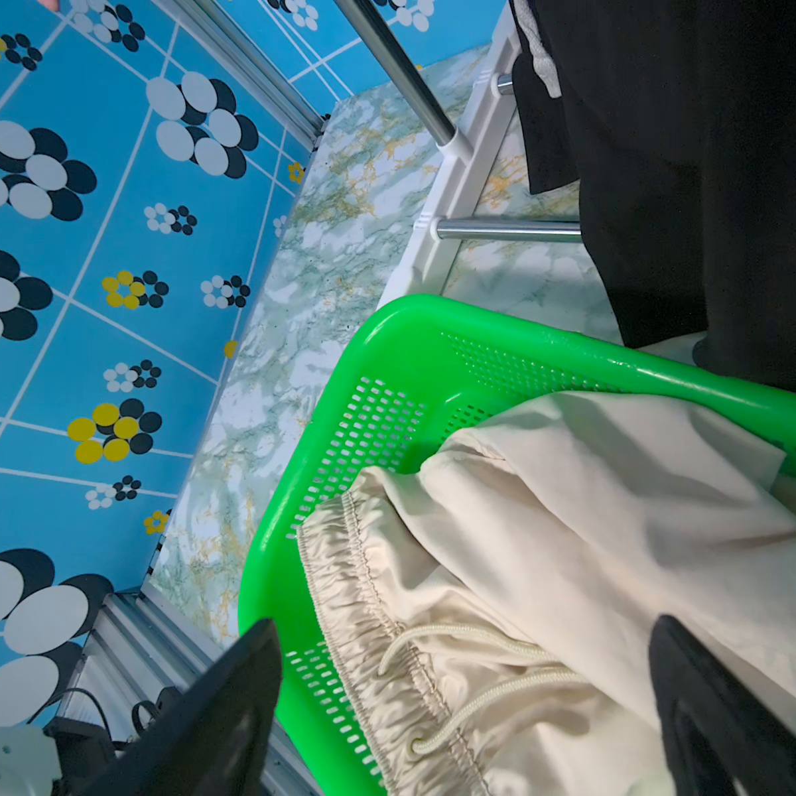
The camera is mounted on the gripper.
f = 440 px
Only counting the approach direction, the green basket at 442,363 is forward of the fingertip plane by 0.268 m.
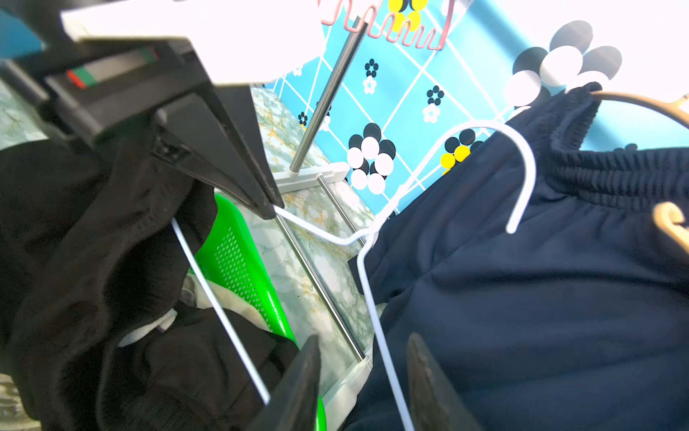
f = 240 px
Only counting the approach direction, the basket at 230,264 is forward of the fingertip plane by 0.212 m.
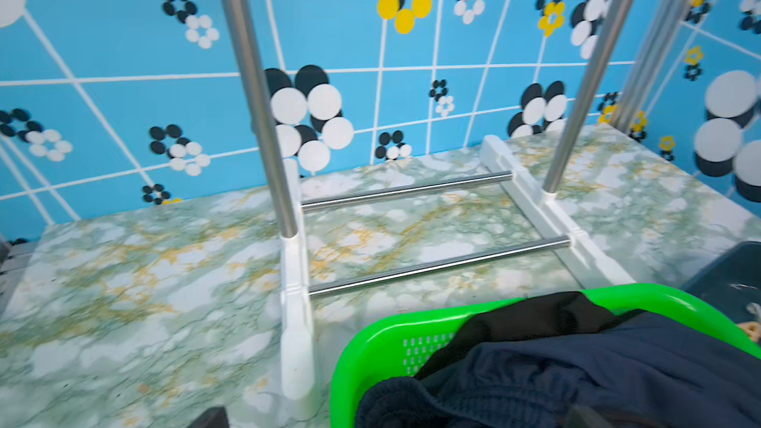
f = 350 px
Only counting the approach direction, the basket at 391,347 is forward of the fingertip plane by 0.178 m.
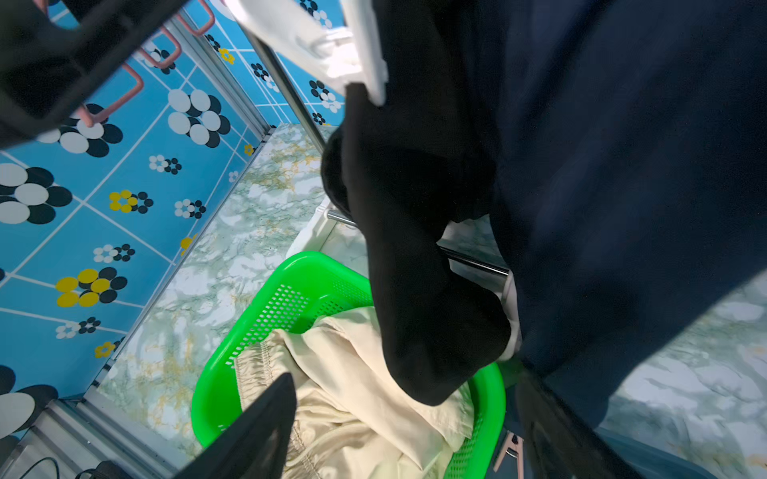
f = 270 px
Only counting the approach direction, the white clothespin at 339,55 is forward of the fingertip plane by 0.035 m.
